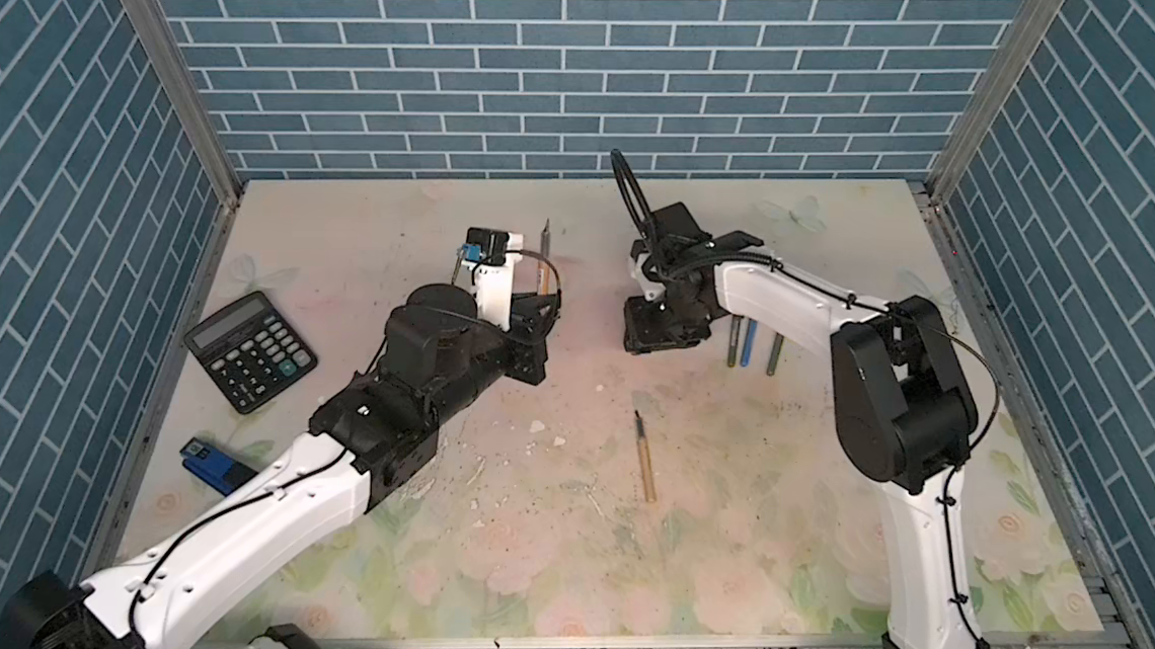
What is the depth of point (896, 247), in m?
1.166
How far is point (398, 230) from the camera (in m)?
1.181
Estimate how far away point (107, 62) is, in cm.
94.1
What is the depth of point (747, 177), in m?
1.258
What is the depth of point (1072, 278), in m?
0.963
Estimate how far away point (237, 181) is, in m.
1.260
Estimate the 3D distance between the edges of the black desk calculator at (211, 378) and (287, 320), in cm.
12.1
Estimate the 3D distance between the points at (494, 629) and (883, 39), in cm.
92.5
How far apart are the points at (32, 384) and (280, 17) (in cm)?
55.1
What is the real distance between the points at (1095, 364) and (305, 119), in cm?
114.5
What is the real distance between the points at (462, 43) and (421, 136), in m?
0.195
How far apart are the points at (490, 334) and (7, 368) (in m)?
0.515
